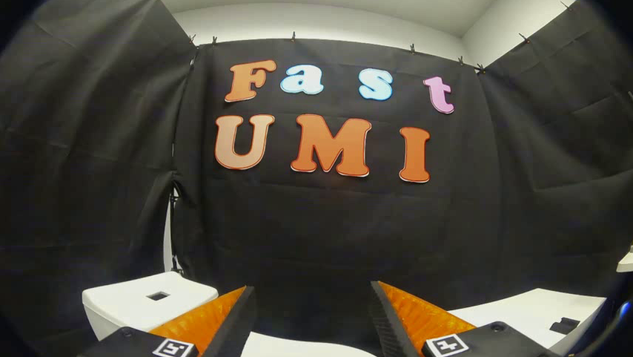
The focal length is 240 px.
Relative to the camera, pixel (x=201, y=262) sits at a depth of 125 centimetres.
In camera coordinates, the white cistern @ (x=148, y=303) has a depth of 34 centimetres.
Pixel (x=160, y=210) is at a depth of 112 centimetres.
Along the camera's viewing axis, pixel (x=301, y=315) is 109 centimetres out.
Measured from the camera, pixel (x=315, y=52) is 134 centimetres away.
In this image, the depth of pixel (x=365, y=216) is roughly 111 centimetres.
